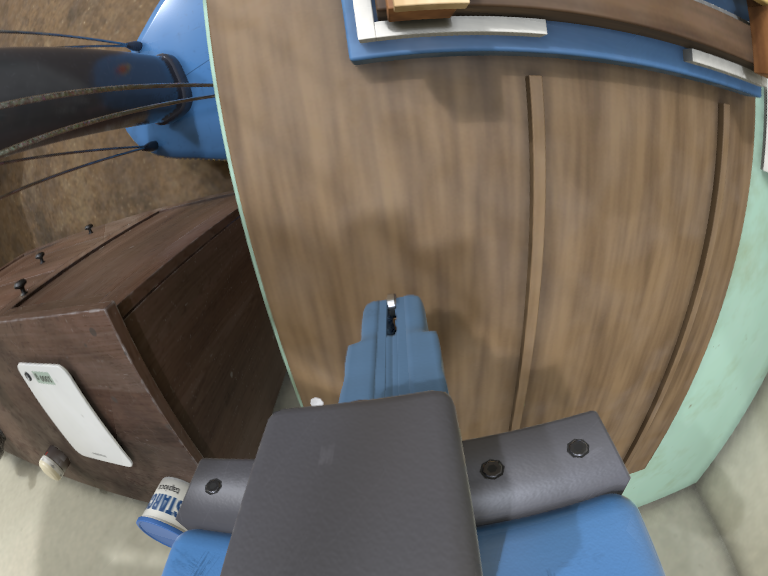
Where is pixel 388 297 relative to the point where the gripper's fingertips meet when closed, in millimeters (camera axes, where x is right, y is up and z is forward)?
(-4, 12, -11)

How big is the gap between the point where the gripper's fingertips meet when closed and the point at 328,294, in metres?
0.079

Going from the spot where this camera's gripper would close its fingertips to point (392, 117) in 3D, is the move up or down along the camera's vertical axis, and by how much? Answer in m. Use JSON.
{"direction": "up", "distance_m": 0.106}

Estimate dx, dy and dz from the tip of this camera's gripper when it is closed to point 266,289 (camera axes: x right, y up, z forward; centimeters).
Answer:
(-8.2, 1.5, 6.5)

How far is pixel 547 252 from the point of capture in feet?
0.680

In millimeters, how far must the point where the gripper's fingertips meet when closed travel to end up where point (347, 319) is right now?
80

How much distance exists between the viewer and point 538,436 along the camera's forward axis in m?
0.064

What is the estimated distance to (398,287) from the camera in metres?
0.220

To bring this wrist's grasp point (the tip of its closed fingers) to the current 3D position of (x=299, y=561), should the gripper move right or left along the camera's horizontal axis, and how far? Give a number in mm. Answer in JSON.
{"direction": "left", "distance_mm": 16}

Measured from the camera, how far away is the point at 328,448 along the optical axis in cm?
4.7

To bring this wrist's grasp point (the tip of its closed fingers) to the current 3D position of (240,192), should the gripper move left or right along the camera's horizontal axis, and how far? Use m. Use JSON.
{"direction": "left", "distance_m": 0.090}

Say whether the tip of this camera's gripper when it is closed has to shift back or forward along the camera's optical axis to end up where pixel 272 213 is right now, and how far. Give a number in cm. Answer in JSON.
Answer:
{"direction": "forward", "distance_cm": 4.1}

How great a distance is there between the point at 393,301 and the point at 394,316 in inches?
0.55

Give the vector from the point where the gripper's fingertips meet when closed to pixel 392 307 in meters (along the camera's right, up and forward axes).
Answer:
(-0.003, 0.008, -0.013)

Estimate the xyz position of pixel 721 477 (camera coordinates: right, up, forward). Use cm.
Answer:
(57.6, -32.4, 35.3)

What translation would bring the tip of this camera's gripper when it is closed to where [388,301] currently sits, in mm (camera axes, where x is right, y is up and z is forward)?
(-4, 11, -13)

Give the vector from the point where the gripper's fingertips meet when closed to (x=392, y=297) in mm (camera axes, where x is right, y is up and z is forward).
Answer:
(-3, 12, -12)

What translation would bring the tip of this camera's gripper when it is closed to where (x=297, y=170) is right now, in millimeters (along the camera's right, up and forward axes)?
(-54, 81, 30)
